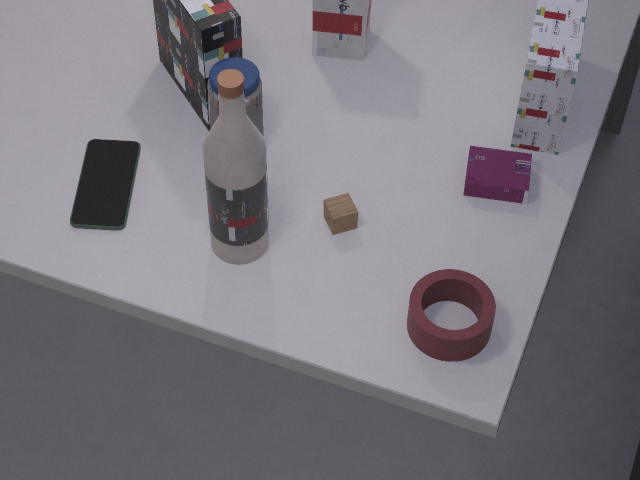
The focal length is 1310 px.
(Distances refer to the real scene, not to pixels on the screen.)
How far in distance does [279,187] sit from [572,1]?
0.467m

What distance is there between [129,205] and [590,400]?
1.001 metres

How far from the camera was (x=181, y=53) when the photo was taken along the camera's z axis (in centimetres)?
179.3

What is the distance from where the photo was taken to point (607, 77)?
1.900 metres

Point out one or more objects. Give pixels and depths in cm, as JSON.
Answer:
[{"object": "box", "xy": [498, 174], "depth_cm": 174.5}]

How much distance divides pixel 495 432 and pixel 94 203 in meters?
0.606

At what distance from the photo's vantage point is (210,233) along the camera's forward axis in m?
1.676

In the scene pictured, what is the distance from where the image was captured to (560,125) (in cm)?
176.0

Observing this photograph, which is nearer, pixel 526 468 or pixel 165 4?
pixel 165 4

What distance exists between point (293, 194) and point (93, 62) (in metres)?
0.385

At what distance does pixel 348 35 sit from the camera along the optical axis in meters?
1.878

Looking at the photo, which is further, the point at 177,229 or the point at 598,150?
the point at 598,150

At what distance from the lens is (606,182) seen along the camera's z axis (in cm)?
264.0

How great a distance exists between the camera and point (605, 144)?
8.867 feet

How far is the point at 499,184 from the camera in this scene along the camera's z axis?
5.692ft

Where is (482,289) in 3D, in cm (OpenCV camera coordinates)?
(20.0, 6.1, 160.6)

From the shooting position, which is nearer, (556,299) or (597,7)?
(597,7)

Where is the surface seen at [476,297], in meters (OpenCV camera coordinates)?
(0.194, 0.071, 1.616)
